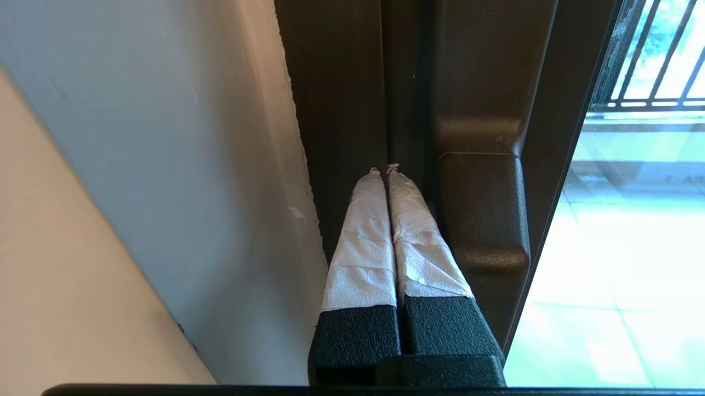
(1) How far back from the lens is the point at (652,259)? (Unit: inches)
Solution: Looks like 54.8 in.
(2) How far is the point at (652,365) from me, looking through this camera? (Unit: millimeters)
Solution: Maybe 1103 mm.
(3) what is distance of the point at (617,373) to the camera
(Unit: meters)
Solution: Somewhere near 1.101 m.
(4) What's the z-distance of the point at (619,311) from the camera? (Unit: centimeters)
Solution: Roughly 125.9 cm from the viewpoint.
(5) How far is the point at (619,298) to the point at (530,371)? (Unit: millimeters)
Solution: ~473 mm
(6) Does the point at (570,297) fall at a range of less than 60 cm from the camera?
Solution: no
